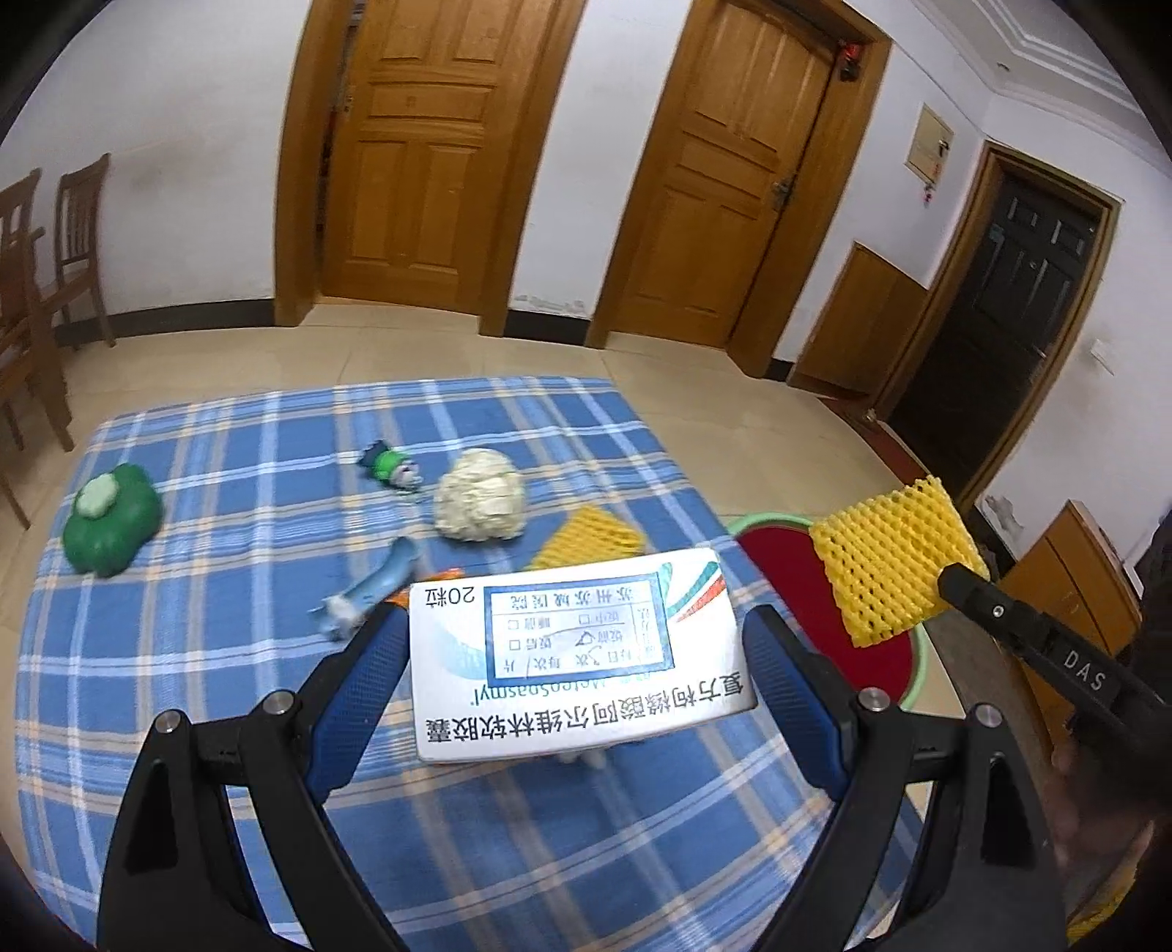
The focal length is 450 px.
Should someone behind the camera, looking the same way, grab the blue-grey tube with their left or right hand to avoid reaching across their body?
left
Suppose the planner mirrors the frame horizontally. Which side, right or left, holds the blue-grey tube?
right
